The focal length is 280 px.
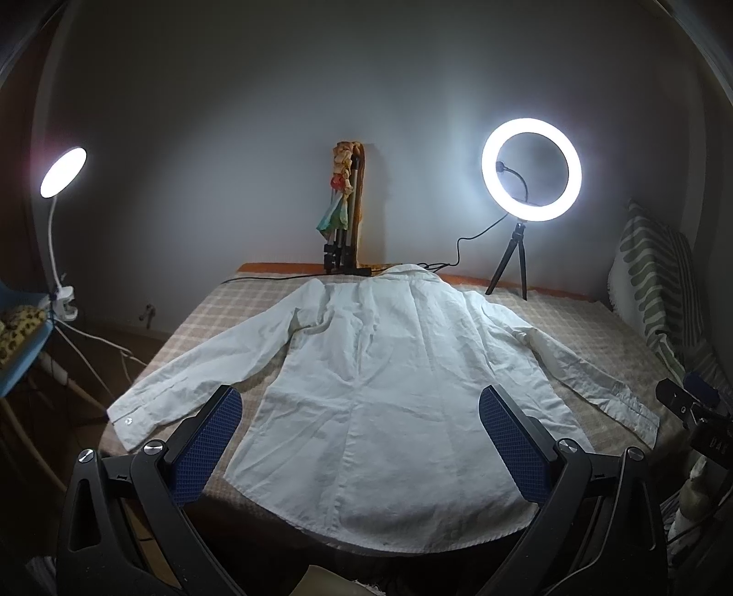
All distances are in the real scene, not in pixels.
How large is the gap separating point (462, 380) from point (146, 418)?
45.0 centimetres

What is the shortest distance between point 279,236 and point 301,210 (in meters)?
0.097

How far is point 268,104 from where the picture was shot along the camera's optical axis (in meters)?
0.559

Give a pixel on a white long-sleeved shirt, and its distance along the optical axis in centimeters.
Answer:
[394, 390], 36.8 centimeters

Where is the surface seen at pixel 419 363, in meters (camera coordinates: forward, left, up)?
(0.420, -0.087, -0.089)

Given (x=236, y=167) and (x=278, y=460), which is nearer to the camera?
(x=278, y=460)

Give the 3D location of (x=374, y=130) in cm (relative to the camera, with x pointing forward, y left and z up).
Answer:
(60.1, -2.8, 42.8)

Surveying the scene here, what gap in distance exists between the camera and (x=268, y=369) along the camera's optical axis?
0.393 metres

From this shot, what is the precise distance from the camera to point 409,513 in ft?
0.713

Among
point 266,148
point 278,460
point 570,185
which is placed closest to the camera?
point 278,460

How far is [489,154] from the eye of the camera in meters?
0.551

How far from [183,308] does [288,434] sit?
0.807 m

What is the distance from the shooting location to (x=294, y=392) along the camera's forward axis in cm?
34.4

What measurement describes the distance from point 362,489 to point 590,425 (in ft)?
1.174

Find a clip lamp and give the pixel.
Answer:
[62, 172]

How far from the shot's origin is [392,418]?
1.064ft

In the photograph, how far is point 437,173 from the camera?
65.1cm

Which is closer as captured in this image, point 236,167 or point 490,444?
point 490,444

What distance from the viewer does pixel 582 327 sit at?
577 mm
